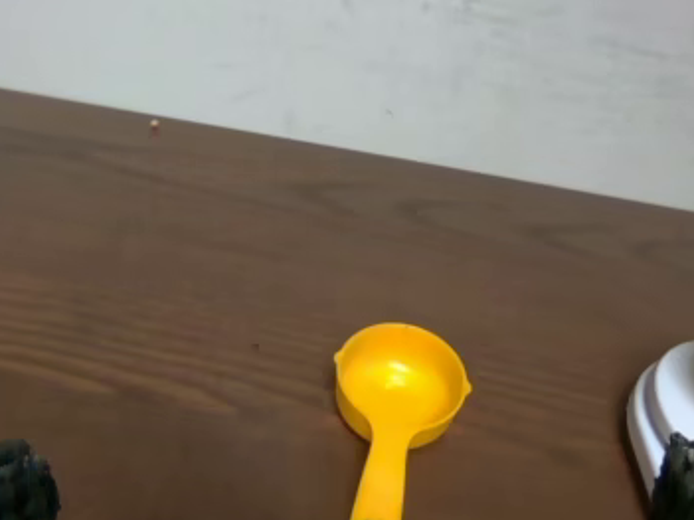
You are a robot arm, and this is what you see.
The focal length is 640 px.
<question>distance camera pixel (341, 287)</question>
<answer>roughly 0.422 m</answer>
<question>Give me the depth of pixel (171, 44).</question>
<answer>roughly 0.574 m</answer>
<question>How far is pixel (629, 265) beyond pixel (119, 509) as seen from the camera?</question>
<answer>roughly 0.250 m</answer>
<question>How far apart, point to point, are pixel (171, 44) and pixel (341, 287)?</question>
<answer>roughly 0.301 m</answer>
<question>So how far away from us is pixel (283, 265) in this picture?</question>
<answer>roughly 0.431 m</answer>
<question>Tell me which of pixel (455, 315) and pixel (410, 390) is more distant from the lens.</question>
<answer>pixel (455, 315)</answer>
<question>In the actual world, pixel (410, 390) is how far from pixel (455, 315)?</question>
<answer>roughly 0.090 m</answer>
